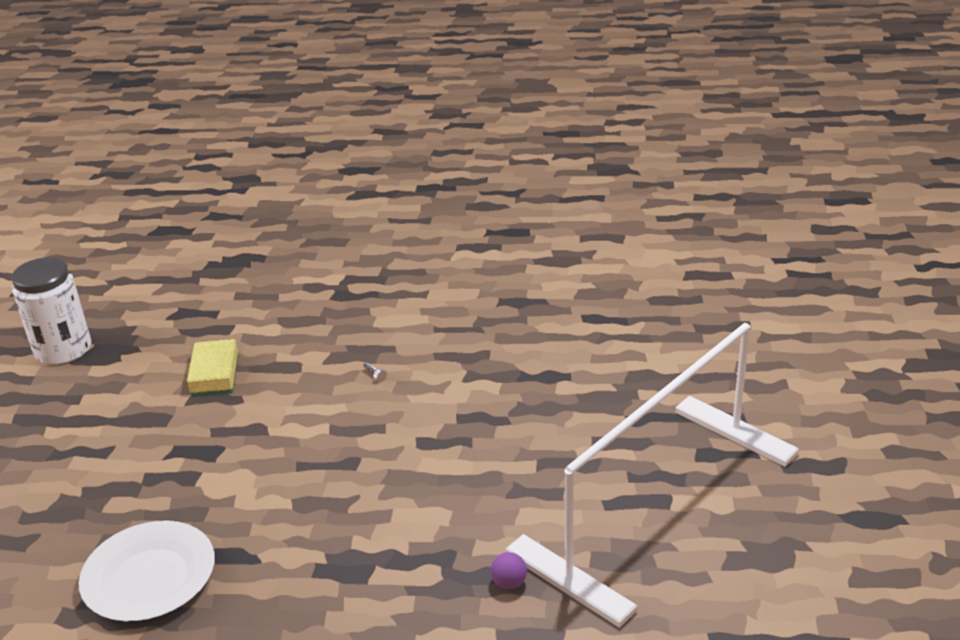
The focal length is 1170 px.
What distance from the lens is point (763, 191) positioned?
197.1 centimetres

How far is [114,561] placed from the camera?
4.359ft

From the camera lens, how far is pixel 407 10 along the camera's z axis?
108.32 inches

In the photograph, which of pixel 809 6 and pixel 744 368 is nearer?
pixel 744 368

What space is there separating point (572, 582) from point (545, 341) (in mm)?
459

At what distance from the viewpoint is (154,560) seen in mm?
1333

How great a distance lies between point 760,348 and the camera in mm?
1614

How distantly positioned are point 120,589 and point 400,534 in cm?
31.5

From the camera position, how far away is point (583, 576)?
1.273m

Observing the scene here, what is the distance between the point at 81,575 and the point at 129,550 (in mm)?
61

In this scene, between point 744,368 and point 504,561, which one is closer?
point 504,561

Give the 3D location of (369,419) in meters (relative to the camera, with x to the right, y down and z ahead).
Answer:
(-0.144, 0.130, 1.527)

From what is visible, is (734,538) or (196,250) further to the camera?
(196,250)

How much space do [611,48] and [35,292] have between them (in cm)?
138.7

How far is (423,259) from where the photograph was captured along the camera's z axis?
6.049ft

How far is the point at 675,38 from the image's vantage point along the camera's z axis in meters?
2.537

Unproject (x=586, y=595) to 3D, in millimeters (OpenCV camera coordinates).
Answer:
(114, 294, 1251)
